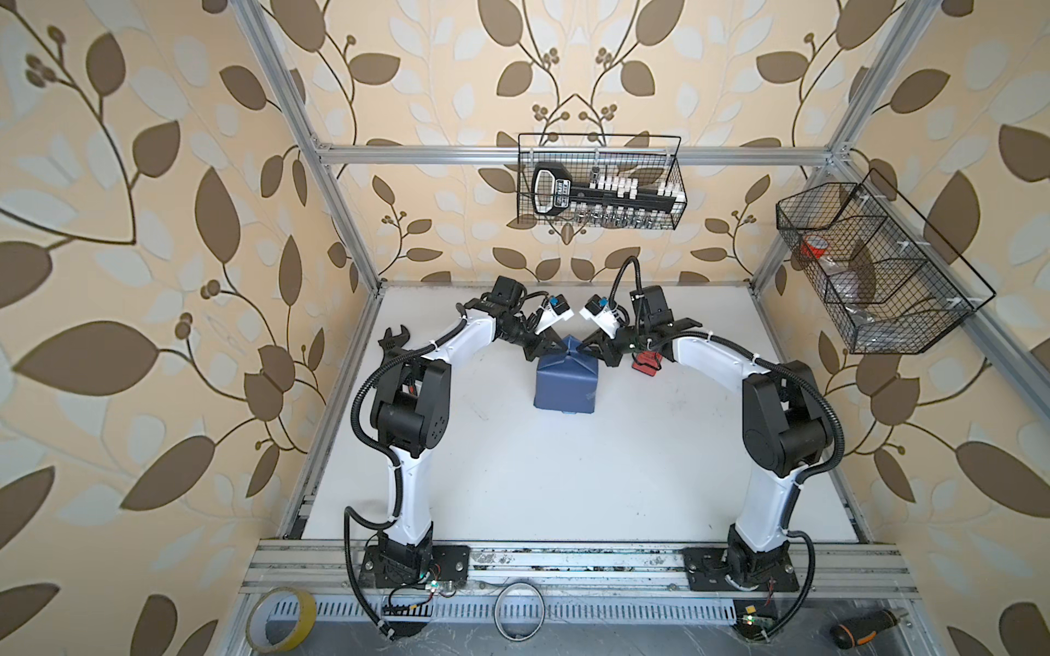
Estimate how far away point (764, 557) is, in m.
0.63
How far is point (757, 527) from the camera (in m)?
0.62
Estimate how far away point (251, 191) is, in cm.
76.0
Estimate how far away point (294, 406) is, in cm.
88.7
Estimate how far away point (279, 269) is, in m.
0.84
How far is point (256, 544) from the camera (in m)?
0.78
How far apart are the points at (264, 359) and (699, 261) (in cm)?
112.1
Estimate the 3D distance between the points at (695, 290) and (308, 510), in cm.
113.6
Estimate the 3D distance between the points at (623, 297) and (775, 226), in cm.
41.3
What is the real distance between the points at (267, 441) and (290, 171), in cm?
57.5
